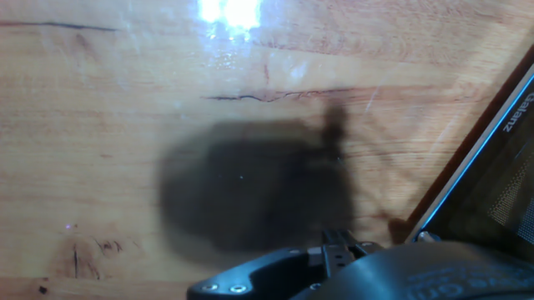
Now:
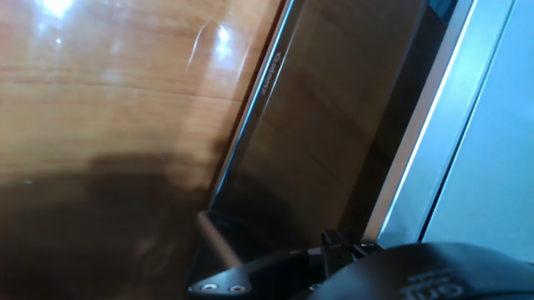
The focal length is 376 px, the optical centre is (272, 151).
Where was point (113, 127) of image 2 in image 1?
[394, 187]
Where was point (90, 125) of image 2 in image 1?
[378, 187]
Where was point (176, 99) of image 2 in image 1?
[447, 158]
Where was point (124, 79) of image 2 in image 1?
[405, 147]
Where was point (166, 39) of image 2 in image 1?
[441, 107]
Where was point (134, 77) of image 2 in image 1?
[413, 143]
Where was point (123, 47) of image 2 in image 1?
[405, 120]
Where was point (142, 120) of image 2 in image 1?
[417, 179]
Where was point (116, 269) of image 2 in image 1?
out of view
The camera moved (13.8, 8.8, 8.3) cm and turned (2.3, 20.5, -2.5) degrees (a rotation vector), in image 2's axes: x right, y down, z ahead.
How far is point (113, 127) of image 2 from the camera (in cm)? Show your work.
Same point in image 1: (394, 187)
Lens distortion: small
With the camera's turn undone = (394, 187) rotated by (-2.3, -20.5, 2.5) degrees = (254, 203)
Disparity in x = 254 − 113 = 141 px
Pixels from centre = 254 − 272 = -18 px
Depth = (focal length × move right − pixels from centre × move ahead) ÷ disparity = (376 × 13.8 − (-18) × 8.3) ÷ 141 = (5188.8 − (-149.4)) ÷ 141 = 5338.2 ÷ 141 = 37.9 cm
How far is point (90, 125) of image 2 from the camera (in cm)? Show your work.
Same point in image 1: (378, 187)
Lens distortion: small
With the camera's turn undone = (378, 187) rotated by (-2.3, -20.5, 2.5) degrees = (239, 203)
Disparity in x = 239 − 90 = 149 px
Pixels from centre = 239 − 272 = -33 px
Depth = (focal length × move right − pixels from centre × move ahead) ÷ disparity = (376 × 13.8 − (-33) × 8.3) ÷ 149 = (5188.8 − (-273.9)) ÷ 149 = 5462.7 ÷ 149 = 36.7 cm
